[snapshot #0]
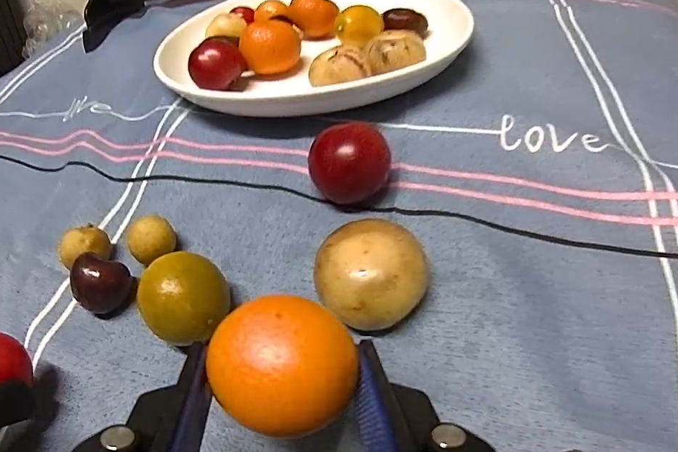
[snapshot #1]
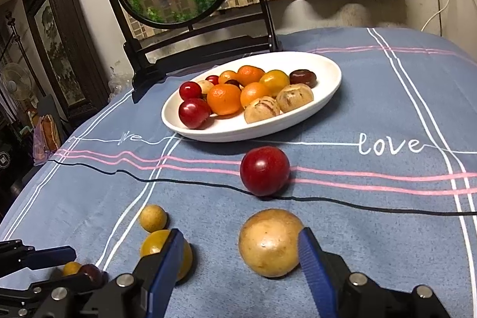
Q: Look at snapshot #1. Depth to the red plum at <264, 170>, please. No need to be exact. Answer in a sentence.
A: Seen from the camera, the red plum at <264, 170> lies at a depth of 18cm.
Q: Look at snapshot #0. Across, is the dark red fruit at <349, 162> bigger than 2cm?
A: Yes
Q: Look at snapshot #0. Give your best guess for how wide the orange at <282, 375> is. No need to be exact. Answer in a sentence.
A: To grasp the orange at <282, 375>, the gripper must open about 4cm.
